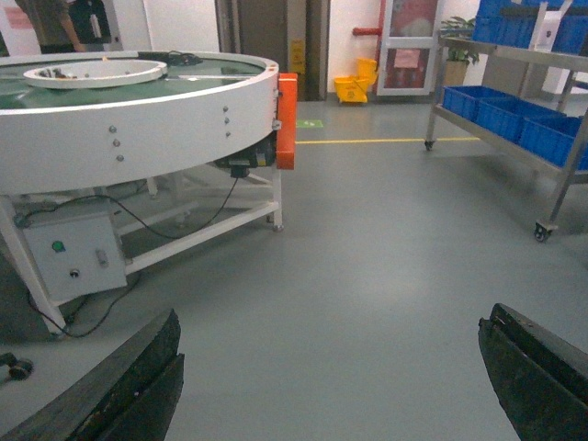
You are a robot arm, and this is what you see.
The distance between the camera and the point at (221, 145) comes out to 136.0 cm.
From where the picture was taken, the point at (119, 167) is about 115.4 cm away.
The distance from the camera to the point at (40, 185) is 109.3 cm.
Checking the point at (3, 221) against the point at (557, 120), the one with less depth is the point at (3, 221).
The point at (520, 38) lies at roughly 224.9 cm from the camera.
